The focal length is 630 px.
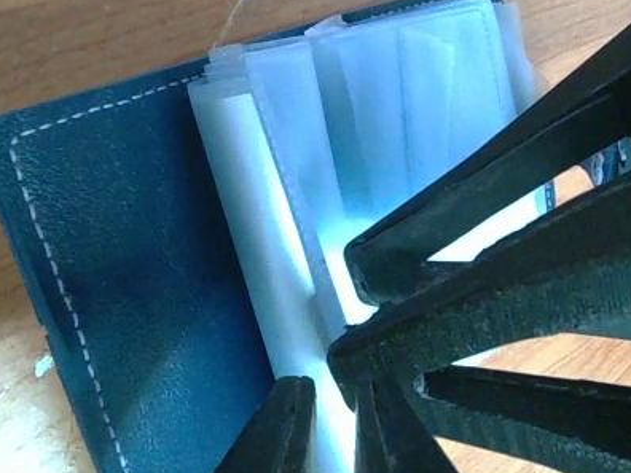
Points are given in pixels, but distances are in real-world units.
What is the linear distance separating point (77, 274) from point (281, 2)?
7.8 cm

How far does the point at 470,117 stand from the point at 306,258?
0.225ft

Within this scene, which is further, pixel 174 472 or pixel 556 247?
pixel 174 472

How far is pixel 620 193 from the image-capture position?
84 mm

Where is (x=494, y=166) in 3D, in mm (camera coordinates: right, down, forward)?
(34, -13, 116)

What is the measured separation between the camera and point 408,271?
131mm

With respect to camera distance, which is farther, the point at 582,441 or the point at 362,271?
the point at 362,271

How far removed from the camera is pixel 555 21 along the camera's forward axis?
204 mm

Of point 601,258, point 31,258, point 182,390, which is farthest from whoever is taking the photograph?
point 182,390

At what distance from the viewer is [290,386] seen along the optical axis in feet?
0.294

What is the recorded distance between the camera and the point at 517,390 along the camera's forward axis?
0.353ft

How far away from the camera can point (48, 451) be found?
0.432 ft

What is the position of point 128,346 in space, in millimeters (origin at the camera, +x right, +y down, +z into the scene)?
(-40, 23, 135)

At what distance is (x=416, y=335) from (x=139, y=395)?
0.228 ft

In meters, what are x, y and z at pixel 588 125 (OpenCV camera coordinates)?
(0.050, -0.020, 0.111)

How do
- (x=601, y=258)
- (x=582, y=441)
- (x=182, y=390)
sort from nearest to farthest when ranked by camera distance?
(x=601, y=258) → (x=582, y=441) → (x=182, y=390)

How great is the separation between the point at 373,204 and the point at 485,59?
0.175ft

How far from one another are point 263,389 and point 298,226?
0.049m

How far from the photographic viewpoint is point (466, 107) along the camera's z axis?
0.540 ft

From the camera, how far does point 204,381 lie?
0.479ft

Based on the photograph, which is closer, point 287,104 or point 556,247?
point 556,247

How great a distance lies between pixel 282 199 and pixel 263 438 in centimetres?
6.1

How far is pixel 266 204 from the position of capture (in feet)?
0.416
